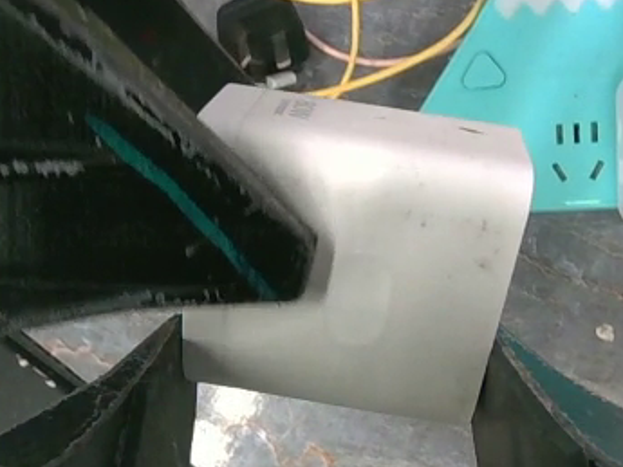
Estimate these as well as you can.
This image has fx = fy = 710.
* **point [226, 370] ↔ point [29, 148] distance (mm):** 57
* **point [226, 370] distance from viewpoint (mm):** 132
* **point [241, 302] camera distance (mm):** 115
* **point [260, 366] distance from viewpoint (mm):** 129
* **Euclidean point [103, 166]–point [241, 302] (mm):** 32
* **point [29, 148] distance from viewpoint (mm):** 93
* **est. distance point [387, 94] to point [260, 366] (mm):** 214
* **point [387, 94]-point [477, 229] closer to camera:** point [477, 229]
